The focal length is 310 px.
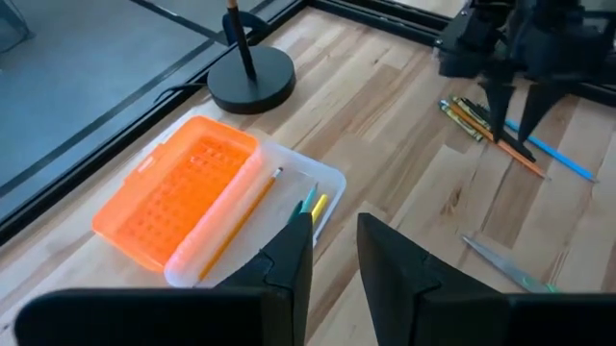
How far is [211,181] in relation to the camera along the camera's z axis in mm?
450

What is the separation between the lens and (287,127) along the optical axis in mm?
503

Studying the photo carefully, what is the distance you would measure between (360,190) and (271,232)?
0.13 meters

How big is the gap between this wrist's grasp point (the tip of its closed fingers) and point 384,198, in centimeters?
32.0

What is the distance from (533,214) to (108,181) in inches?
23.47

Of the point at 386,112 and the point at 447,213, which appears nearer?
the point at 447,213

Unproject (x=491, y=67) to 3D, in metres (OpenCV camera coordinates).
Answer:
(0.204, -0.122, 0.348)

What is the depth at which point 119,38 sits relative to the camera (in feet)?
7.41

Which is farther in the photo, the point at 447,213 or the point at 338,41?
the point at 338,41

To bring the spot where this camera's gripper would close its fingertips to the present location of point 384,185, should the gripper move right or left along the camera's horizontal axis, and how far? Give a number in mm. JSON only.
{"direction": "right", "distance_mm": 92}

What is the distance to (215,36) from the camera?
2.18 m

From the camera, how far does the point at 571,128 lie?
454mm

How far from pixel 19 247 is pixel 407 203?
1.728ft

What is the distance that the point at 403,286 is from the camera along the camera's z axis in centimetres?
6.6

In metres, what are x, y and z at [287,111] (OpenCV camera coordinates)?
(-0.038, -0.108, 0.522)

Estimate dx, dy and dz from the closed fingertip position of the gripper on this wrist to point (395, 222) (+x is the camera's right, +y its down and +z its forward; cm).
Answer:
(9.8, 4.1, 28.8)

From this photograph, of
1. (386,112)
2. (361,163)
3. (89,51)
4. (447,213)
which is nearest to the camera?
(447,213)

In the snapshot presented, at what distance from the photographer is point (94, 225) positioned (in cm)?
38.8

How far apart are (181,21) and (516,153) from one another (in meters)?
2.53

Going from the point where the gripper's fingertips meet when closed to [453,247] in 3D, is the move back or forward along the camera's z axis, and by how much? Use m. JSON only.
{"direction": "forward", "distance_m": 0.263}

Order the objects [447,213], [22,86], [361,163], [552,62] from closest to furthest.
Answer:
[552,62] < [447,213] < [361,163] < [22,86]

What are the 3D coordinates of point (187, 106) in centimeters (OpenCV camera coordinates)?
(-21.8, -12.3, 54.9)

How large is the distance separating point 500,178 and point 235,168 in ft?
1.21

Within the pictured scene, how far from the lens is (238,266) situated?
37.9 cm

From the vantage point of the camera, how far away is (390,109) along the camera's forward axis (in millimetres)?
505

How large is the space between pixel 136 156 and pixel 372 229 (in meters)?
0.50

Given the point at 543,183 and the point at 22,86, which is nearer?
the point at 543,183
